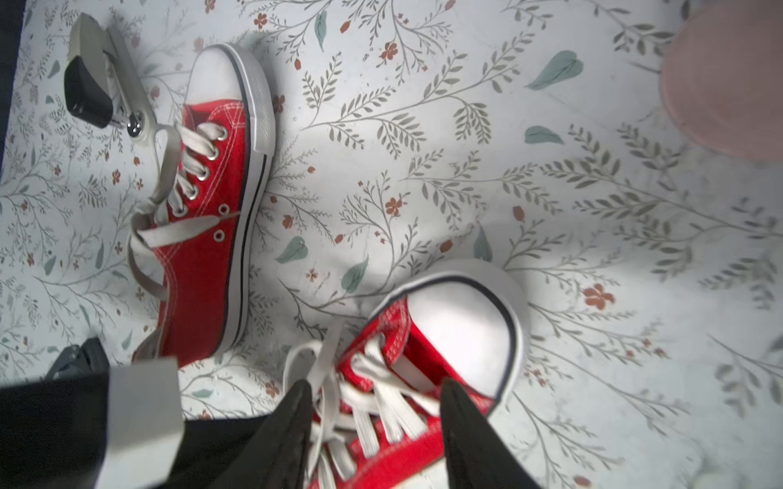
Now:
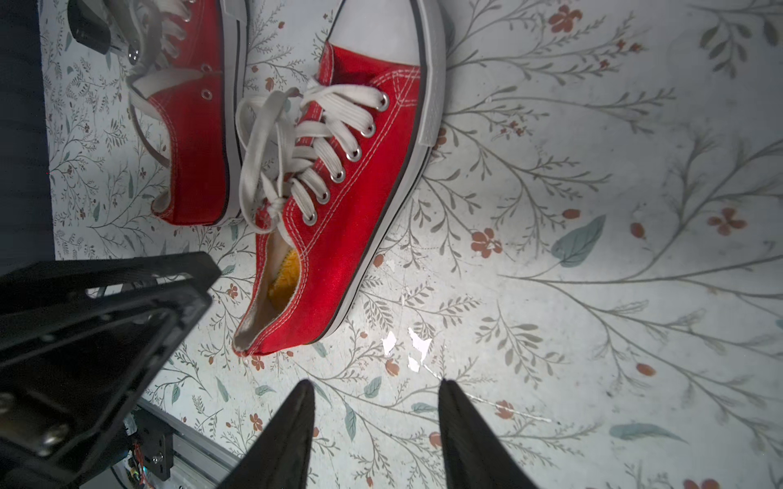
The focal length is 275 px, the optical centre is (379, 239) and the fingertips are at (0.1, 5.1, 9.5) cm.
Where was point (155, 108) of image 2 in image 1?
[159, 260]
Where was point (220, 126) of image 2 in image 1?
[226, 264]
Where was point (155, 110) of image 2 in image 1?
[158, 261]
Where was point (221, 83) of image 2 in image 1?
[236, 220]
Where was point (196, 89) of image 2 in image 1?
[209, 234]
